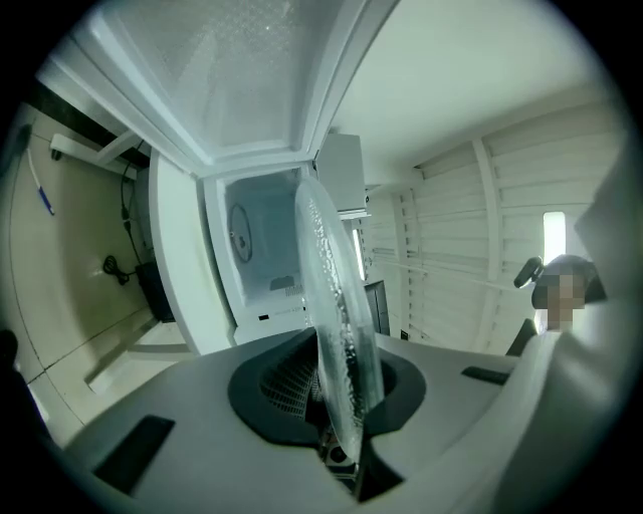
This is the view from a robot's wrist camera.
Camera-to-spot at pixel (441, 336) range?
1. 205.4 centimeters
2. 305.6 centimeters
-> 1. 205.4 centimeters
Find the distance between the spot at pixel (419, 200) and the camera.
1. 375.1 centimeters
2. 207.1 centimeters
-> 2. 207.1 centimeters
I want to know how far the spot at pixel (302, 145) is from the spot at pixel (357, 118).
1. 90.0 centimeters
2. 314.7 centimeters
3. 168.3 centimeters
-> 1. 90.0 centimeters
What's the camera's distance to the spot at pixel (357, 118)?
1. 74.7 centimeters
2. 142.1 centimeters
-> 1. 74.7 centimeters
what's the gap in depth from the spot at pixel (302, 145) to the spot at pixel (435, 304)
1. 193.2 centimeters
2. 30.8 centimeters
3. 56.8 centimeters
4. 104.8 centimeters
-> 1. 193.2 centimeters
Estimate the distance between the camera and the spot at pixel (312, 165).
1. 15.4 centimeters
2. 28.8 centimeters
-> 2. 28.8 centimeters
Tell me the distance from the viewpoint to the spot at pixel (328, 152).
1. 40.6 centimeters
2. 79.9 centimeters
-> 2. 79.9 centimeters
